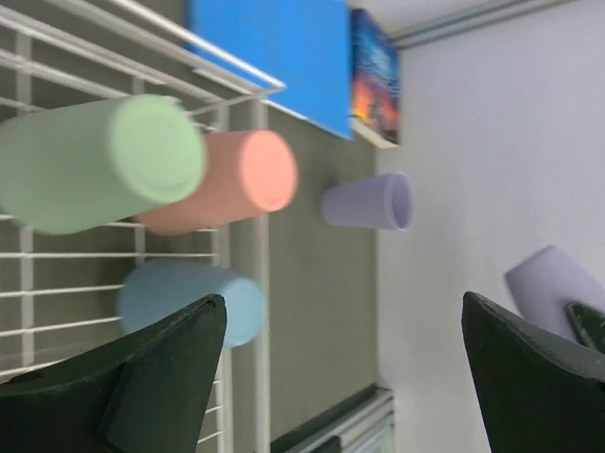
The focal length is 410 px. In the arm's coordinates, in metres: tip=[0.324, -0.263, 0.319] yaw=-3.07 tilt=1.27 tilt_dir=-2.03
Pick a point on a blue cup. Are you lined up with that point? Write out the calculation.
Blue cup: pixel (163, 285)
Spot straight below the gripper: (11, 297)
Error right in the picture ≈ 0.066 m
Error up in the picture ≈ 0.008 m
Picture right, in the arm's axes = (cos(yaw), sin(yaw)) = (cos(-3.07), sin(-3.07)) = (-0.997, -0.072)
Picture up, in the arm's axes = (-sin(yaw), cos(yaw)) = (0.072, -0.997)
Move = error right × picture right + error up × picture up = 0.066 × (-0.997, -0.072) + 0.008 × (0.072, -0.997) = (-0.065, -0.013) m
Target = tip + move = (0.324, -0.263) + (-0.065, -0.013) = (0.259, -0.276) m
Distance to move = √((-0.065)² + (-0.013)²) = 0.066 m
Lined up (within 0.02 m)? 0.066 ≥ 0.02, so no
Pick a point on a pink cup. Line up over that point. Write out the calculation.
Pink cup: pixel (251, 176)
Spot straight below the gripper: (11, 297)
Error right in the picture ≈ 0.074 m
Error up in the picture ≈ 0.084 m
Picture right, in the arm's axes = (cos(yaw), sin(yaw)) = (cos(-3.07), sin(-3.07)) = (-0.997, -0.072)
Picture up, in the arm's axes = (-sin(yaw), cos(yaw)) = (0.072, -0.997)
Move = error right × picture right + error up × picture up = 0.074 × (-0.997, -0.072) + 0.084 × (0.072, -0.997) = (-0.068, -0.089) m
Target = tip + move = (0.324, -0.263) + (-0.068, -0.089) = (0.256, -0.352) m
Distance to move = √((-0.068)² + (-0.089)²) = 0.112 m
Lined up to begin with (within 0.02 m)? 0.112 ≥ 0.02, so no
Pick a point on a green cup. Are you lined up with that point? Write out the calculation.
Green cup: pixel (89, 166)
Spot straight below the gripper: (11, 297)
Error right in the picture ≈ -0.023 m, after correcting for the viewing angle (in raw pixels, the point is right of the landing spot)
Error up in the picture ≈ 0.070 m
Picture right, in the arm's axes = (cos(yaw), sin(yaw)) = (cos(-3.07), sin(-3.07)) = (-0.997, -0.072)
Picture up, in the arm's axes = (-sin(yaw), cos(yaw)) = (0.072, -0.997)
Move = error right × picture right + error up × picture up = -0.023 × (-0.997, -0.072) + 0.070 × (0.072, -0.997) = (0.028, -0.068) m
Target = tip + move = (0.324, -0.263) + (0.028, -0.068) = (0.352, -0.331) m
Distance to move = √(0.028² + (-0.068)²) = 0.074 m
Lined up (within 0.02 m)? 0.074 ≥ 0.02, so no
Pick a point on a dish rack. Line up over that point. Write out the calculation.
Dish rack: pixel (61, 281)
Spot straight below the gripper: (11, 297)
Error right in the picture ≈ 0.034 m
Error up in the picture ≈ 0.013 m
Picture right, in the arm's axes = (cos(yaw), sin(yaw)) = (cos(-3.07), sin(-3.07)) = (-0.997, -0.072)
Picture up, in the arm's axes = (-sin(yaw), cos(yaw)) = (0.072, -0.997)
Move = error right × picture right + error up × picture up = 0.034 × (-0.997, -0.072) + 0.013 × (0.072, -0.997) = (-0.033, -0.015) m
Target = tip + move = (0.324, -0.263) + (-0.033, -0.015) = (0.291, -0.278) m
Distance to move = √((-0.033)² + (-0.015)²) = 0.036 m
Lined up to begin with (within 0.02 m)? 0.036 ≥ 0.02, so no
